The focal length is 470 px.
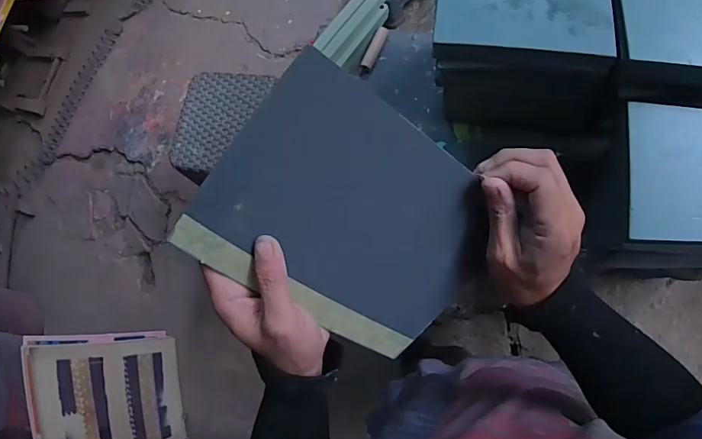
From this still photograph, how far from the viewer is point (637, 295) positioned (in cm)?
129.5

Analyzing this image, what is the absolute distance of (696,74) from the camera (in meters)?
0.42

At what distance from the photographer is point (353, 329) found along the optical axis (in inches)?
13.92

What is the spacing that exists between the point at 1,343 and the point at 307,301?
131.1 cm

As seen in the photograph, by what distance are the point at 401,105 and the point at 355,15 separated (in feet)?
0.58

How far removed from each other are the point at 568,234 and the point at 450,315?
1.13 metres

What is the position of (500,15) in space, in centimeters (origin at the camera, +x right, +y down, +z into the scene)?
(16.5, -21.7, 45.7)

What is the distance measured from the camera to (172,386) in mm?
1651

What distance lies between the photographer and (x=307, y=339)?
12.05 inches

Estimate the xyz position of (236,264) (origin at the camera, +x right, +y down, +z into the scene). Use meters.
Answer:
(-0.076, 0.031, 0.308)

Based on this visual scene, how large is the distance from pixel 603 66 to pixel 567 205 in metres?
0.27

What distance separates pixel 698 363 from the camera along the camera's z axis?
1.17 meters

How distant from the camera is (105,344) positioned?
1.40 meters

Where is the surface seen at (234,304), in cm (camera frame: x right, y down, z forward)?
(-7.8, 5.9, 30.8)

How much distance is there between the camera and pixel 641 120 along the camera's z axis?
44.3 cm

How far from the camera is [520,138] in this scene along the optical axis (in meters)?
0.68
